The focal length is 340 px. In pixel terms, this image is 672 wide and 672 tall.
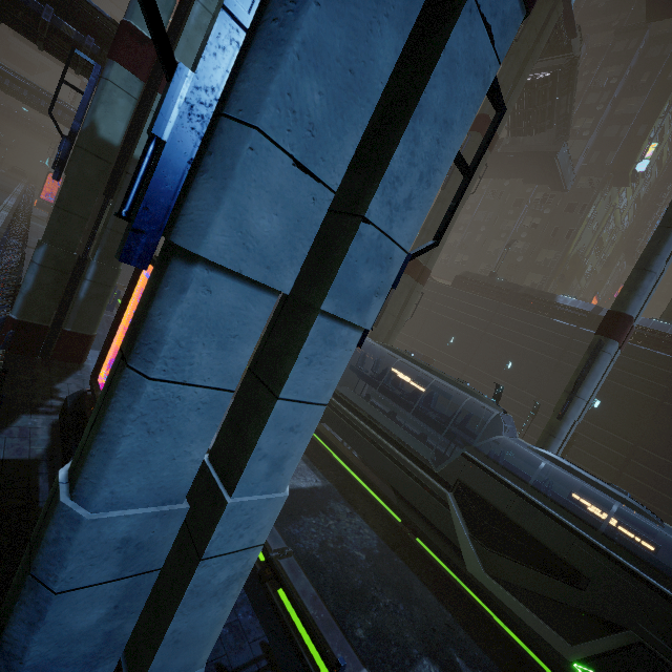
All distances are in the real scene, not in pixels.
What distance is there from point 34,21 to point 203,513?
19788mm

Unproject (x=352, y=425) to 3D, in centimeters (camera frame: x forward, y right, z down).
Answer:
(1430, 69, 382)

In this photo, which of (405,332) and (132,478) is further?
(405,332)

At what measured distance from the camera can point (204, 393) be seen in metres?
2.67

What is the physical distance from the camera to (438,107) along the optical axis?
9.87ft

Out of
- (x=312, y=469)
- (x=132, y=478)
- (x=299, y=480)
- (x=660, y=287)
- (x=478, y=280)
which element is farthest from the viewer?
(x=660, y=287)

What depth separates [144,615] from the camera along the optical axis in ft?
12.1

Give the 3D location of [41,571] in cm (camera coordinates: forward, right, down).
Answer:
(249, -219, 175)

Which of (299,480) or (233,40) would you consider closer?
(233,40)

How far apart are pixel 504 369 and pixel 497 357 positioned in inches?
44.9

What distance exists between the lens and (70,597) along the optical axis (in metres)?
2.56

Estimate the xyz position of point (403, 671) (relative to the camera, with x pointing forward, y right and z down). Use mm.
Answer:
(7695, 1551, 7683)

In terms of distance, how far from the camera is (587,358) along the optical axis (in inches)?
524

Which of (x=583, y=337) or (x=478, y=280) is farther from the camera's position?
(x=478, y=280)

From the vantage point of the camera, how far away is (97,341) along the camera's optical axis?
14.0 metres

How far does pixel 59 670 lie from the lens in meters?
2.74

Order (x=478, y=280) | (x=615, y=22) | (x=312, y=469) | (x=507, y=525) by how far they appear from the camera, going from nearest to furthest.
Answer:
(x=507, y=525) < (x=312, y=469) < (x=478, y=280) < (x=615, y=22)

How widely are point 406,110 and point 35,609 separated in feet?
16.2

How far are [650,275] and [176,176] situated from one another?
16684 millimetres

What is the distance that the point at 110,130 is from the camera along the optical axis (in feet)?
32.0

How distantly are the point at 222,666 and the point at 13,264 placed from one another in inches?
784

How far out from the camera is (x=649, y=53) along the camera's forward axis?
3650 centimetres

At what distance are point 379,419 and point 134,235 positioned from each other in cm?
1217
